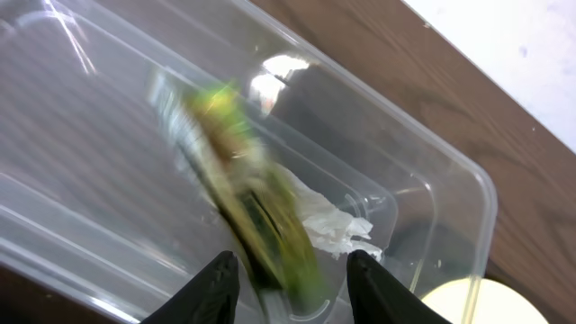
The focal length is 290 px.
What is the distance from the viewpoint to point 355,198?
0.238m

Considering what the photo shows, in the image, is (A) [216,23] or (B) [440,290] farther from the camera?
(A) [216,23]

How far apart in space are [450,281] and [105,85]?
1.021ft

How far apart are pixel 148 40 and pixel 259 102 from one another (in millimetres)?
96

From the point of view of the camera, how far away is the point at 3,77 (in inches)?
7.30

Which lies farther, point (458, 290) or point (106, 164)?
point (458, 290)

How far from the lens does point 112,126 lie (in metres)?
0.198

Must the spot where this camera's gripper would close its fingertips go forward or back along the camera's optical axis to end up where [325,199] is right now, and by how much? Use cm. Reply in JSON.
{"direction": "forward", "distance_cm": 13.3}

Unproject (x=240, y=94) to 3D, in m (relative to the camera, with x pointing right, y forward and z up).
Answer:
(-0.039, 0.233, 0.054)

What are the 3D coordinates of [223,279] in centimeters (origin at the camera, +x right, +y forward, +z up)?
(-1.9, 8.3, -3.3)

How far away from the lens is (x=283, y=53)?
0.255m

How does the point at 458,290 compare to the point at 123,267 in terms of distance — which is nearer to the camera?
the point at 123,267

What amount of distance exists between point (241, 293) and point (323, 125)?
144mm

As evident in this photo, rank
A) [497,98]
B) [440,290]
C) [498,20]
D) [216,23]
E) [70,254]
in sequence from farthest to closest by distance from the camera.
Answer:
1. [497,98]
2. [498,20]
3. [216,23]
4. [440,290]
5. [70,254]

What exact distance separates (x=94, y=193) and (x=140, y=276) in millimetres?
60

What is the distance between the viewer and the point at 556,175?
1.058 feet

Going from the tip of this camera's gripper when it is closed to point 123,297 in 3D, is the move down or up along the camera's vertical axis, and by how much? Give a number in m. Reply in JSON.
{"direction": "down", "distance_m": 0.049}

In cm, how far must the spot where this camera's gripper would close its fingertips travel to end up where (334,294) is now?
13.6

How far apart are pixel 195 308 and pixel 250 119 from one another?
0.181 m

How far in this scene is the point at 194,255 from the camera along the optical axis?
191 millimetres

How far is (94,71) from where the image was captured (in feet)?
0.667

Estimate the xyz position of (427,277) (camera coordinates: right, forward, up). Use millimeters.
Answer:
(114, 242, -96)

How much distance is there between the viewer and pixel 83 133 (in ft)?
0.627

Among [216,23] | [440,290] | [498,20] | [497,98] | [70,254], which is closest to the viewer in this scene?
[70,254]

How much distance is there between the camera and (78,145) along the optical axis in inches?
7.41

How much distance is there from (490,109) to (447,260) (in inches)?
7.03

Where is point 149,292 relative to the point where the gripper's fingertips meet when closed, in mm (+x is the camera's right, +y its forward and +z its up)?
(-87, 86, -48)
